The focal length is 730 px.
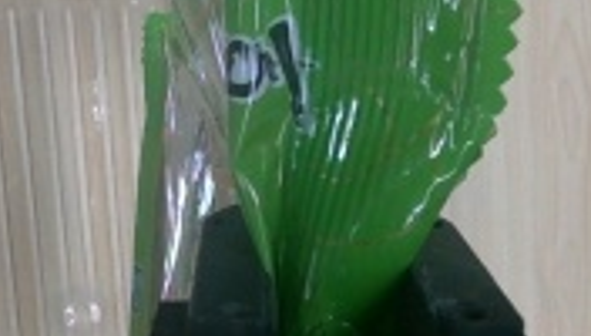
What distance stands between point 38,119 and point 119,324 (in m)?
0.09

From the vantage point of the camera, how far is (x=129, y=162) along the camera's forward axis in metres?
0.28

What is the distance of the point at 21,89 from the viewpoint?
0.876 feet

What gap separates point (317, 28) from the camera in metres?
0.08

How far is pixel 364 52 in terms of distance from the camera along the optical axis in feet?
0.25

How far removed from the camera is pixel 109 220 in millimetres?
279

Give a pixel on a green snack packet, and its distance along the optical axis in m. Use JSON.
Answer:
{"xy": [360, 68], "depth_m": 0.077}

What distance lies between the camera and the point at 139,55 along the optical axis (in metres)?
0.28

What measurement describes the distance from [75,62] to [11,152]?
41 mm

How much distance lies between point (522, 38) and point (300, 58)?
277mm

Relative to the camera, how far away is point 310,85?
0.08m

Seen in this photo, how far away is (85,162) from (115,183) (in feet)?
0.04

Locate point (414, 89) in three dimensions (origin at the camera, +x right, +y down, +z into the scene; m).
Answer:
(0.012, -0.008, 0.076)

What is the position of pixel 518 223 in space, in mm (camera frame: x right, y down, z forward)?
(102, 26, 337)

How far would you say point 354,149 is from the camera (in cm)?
7.7
